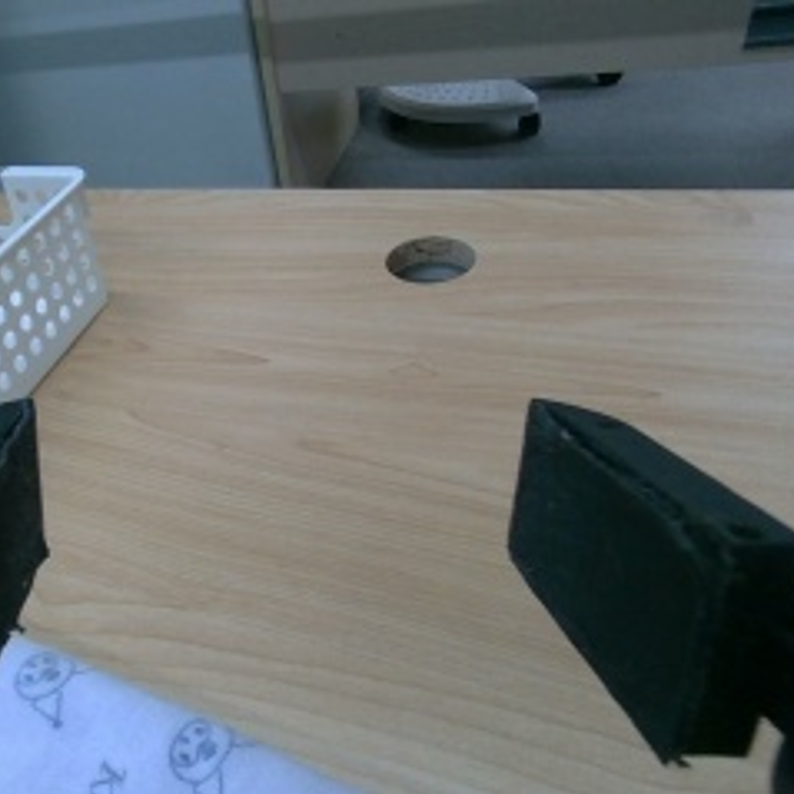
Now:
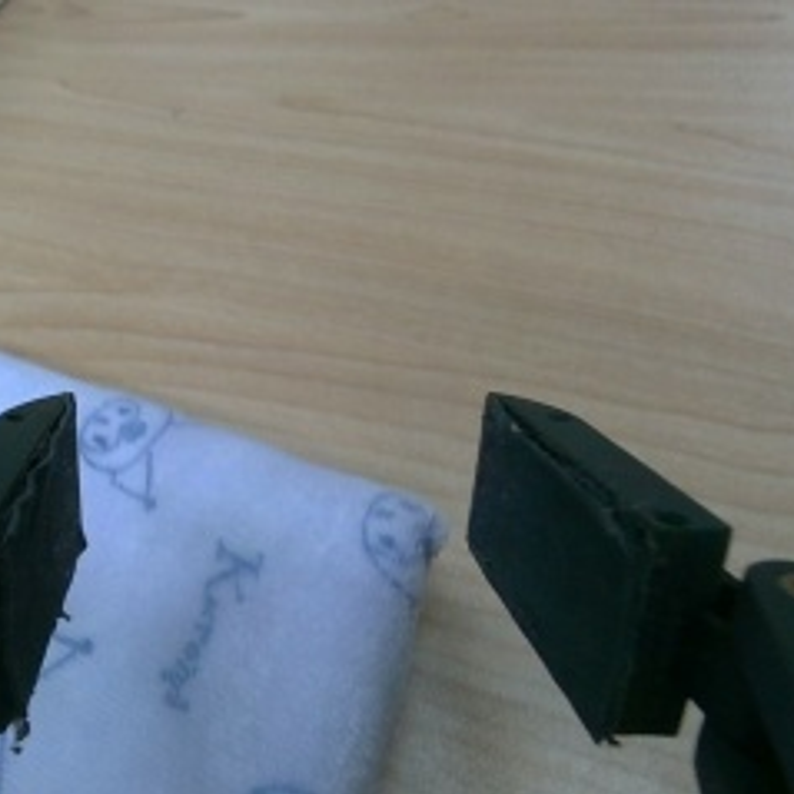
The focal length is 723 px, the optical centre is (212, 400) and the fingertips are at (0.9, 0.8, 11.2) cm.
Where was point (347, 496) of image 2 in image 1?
out of view
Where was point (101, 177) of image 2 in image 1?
[164, 502]
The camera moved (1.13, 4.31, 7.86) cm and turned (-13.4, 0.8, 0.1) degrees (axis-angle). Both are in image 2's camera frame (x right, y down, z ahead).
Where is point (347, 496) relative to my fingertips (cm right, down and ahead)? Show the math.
Match in image 1: out of view, so can't triangulate
Estimated depth ~ 12.0 cm
Right of the camera = (x - centre x) * depth / focal length = (347 - 212) * 12.0 / 723 = 2.2 cm
Down from the camera = (y - centre y) * depth / focal length = (496 - 400) * 12.0 / 723 = 1.6 cm
From the fingertips = (right, down, depth) - fingertips = (2.2, 1.6, 12.0) - (0.9, 0.8, 11.2) = (1.3, 0.8, 0.8) cm
Between the fingers? yes
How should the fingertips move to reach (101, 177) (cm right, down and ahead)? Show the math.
Match in image 1: (164, 502)
Lens distortion: small
Without the rotation = (164, 502) rotated by (13.4, -0.8, -0.1) degrees = (154, 332)
Parallax in y = 332 - 177 = 155 px
Pixels from centre = 332 - 400 = -68 px
Depth = (focal length * move down - pixels from centre * move ahead) / parallax = (723 * 4.31 - (-68) * 7.86) / 155 = (3116.13 - (-534.48)) / 155 = 3650.61 / 155 = 23.6 cm
Right of the camera = (x - centre x) * depth / focal length = (101 - 212) * 23.6 / 723 = -3.6 cm
Down from the camera = (y - centre y) * depth / focal length = (177 - 400) * 23.6 / 723 = -7.3 cm
From the fingertips = (right, down, depth) - fingertips = (-3.6, -7.3, 23.6) - (0.9, 0.8, 11.2) = (-4.5, -8.1, 12.4) cm
Between the fingers? no
